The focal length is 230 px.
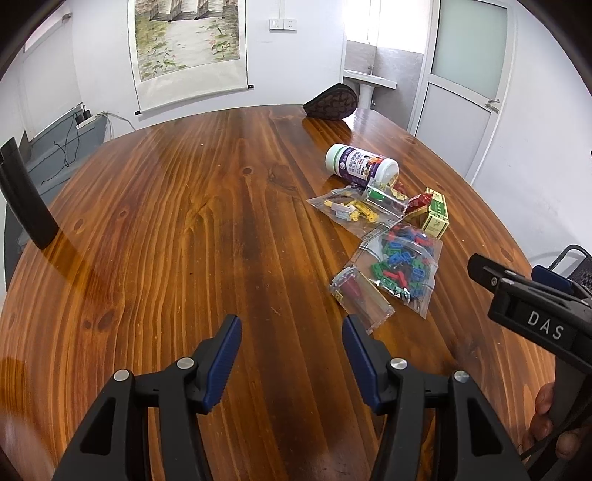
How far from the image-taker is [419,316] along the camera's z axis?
0.187m

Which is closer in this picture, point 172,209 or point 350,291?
point 350,291

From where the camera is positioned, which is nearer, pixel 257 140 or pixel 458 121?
pixel 257 140

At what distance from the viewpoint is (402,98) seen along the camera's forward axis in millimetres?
1610

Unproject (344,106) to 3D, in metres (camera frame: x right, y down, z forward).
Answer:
(0.132, -0.376, 0.460)

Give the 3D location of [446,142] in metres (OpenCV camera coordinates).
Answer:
(1.236, -0.927, 1.321)

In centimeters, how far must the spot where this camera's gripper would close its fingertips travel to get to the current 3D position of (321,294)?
7.6

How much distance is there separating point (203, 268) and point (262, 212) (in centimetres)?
9.9

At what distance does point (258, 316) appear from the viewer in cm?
18.6

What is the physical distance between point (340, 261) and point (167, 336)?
0.179 meters

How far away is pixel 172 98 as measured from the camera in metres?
1.051

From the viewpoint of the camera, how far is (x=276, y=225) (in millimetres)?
253

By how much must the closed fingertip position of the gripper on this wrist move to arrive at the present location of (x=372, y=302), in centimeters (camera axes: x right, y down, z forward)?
(6.4, -0.1, 4.0)

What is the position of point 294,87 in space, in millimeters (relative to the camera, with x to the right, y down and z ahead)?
(24, -1168, 1228)

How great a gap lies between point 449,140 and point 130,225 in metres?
1.996

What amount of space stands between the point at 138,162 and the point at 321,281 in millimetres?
440

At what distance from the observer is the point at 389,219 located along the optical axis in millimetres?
253

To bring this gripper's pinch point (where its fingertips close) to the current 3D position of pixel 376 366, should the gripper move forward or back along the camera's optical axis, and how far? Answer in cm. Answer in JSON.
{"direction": "back", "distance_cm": 5.7}

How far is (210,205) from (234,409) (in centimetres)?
23.3

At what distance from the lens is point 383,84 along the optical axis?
1658mm

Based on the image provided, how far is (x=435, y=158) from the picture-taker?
16.69 inches

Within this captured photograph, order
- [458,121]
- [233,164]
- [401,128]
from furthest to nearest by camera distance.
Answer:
[458,121] > [401,128] > [233,164]

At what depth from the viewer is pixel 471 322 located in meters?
0.181

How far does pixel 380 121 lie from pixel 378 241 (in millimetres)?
545

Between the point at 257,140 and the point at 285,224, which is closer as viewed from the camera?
the point at 285,224

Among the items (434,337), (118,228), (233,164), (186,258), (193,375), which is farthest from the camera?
(233,164)

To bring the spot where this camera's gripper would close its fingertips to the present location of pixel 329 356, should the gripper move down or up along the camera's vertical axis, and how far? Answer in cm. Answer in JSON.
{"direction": "down", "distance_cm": 4.2}
